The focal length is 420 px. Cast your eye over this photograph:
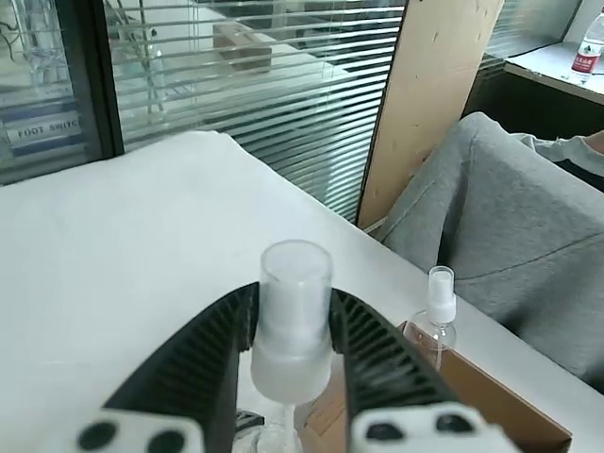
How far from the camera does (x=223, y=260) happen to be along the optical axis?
1.641 ft

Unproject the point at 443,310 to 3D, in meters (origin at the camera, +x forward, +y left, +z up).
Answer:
(0.319, -0.099, -0.063)

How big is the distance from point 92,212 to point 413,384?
537mm

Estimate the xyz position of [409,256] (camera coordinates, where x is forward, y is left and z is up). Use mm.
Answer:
(532, -123, -37)

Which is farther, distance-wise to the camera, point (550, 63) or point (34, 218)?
point (550, 63)

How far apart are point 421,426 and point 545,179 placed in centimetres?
36.8

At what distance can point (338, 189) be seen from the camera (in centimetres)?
111.2

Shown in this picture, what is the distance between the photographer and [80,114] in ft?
1.95

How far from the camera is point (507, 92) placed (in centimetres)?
123.0

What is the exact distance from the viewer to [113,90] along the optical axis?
600mm

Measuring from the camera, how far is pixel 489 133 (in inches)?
16.52

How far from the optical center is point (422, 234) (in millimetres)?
505

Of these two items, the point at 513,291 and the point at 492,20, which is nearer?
the point at 513,291

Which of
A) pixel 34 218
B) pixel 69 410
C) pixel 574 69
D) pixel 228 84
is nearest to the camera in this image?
pixel 69 410

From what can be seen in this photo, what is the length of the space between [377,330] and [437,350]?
27.7cm

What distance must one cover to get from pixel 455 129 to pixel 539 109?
997 millimetres

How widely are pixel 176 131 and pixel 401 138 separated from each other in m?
0.52

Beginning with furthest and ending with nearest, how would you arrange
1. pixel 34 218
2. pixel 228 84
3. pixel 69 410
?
pixel 228 84 > pixel 34 218 > pixel 69 410

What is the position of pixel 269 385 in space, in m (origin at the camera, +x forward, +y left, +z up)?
(0.133, 0.013, -0.049)

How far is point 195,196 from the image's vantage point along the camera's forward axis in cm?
58.6

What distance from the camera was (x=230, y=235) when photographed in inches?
21.06

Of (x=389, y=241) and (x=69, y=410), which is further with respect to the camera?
(x=389, y=241)

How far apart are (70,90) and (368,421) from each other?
635mm
